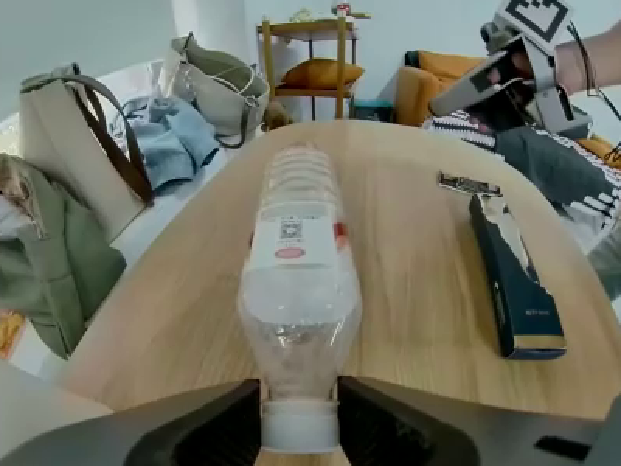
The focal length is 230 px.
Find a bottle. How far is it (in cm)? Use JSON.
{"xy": [297, 297], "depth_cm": 10.4}
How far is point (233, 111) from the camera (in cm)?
46.9
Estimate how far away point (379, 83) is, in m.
1.27
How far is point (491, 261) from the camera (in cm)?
16.3
